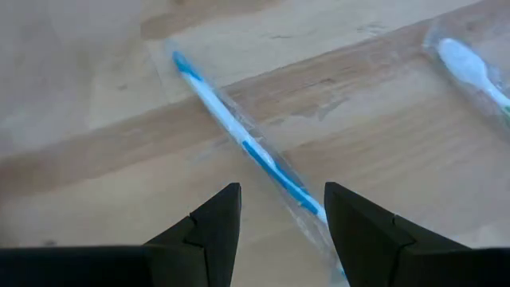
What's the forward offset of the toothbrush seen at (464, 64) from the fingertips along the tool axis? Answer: 6.4 cm
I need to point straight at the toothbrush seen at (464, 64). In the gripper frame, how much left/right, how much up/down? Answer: right by 11.4 cm / up by 4.9 cm
